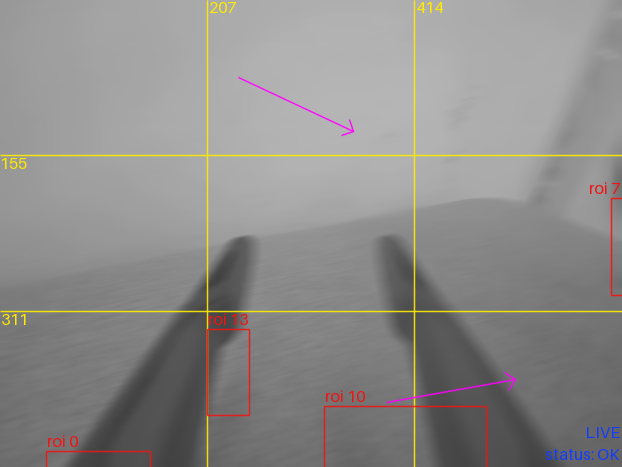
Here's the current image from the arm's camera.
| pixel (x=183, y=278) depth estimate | 0.251 meters |
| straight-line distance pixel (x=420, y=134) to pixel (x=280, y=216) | 0.311 meters |
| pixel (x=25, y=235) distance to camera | 0.346 meters |
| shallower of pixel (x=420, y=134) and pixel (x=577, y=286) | pixel (x=577, y=286) |
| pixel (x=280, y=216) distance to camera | 0.508 meters |
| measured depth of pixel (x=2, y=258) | 0.344 meters |
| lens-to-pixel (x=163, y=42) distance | 0.333 meters |
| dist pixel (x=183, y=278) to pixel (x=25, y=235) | 0.232 meters |
